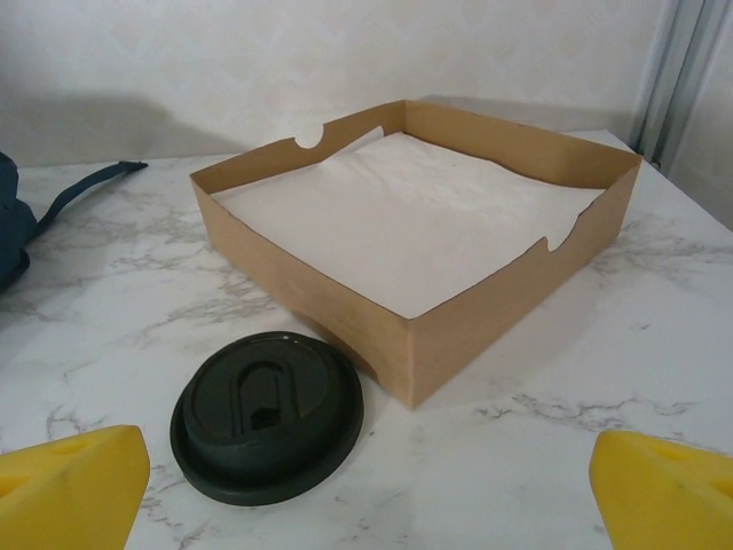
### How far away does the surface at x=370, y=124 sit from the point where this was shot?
39.4 centimeters, roughly.

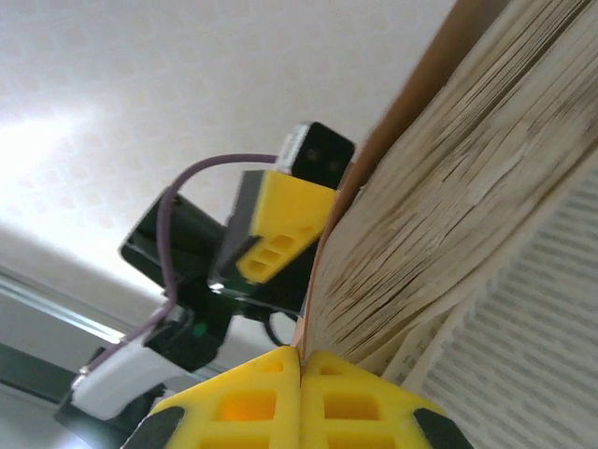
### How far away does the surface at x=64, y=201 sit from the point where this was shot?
65.4 centimeters, roughly.

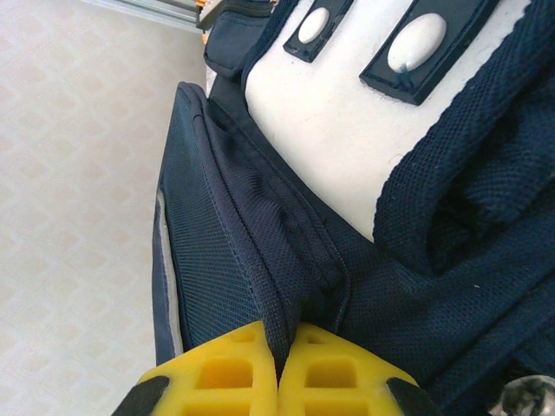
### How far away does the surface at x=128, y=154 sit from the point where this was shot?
53.7 centimeters, roughly.

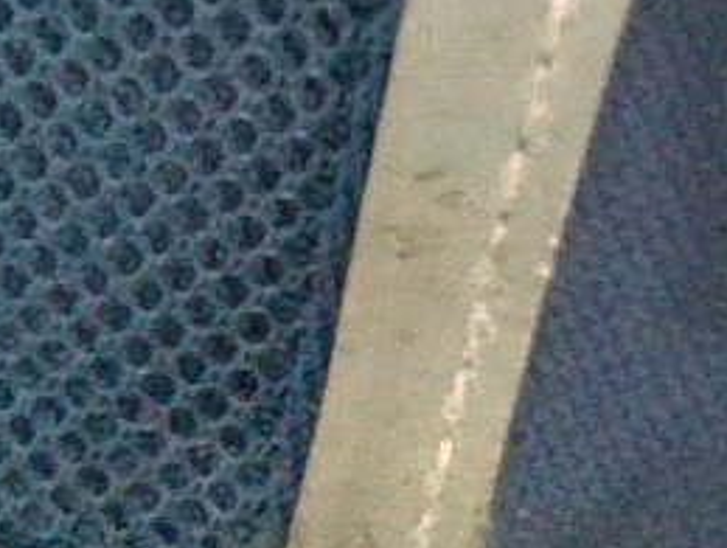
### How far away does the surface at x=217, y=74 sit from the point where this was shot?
6.2 centimeters, roughly.

